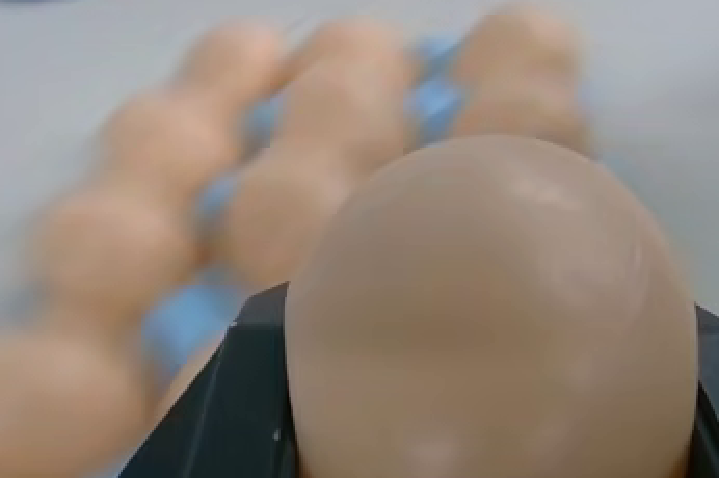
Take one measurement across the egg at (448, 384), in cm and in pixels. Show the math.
Physical size ≈ 3.5 cm
Opposite edges: (289, 384), (695, 384)
Apparent size = 695 − 289 = 406 px
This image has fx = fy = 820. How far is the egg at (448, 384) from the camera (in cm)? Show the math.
Depth = focal length × physical size / apparent size = 820 × 3.5 / 406 = 7.1 cm
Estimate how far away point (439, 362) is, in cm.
6.6
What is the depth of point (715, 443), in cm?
6.7
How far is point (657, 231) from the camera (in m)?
0.078
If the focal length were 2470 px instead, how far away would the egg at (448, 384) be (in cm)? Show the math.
Depth = focal length × physical size / apparent size = 2470 × 3.5 / 406 = 21.3 cm
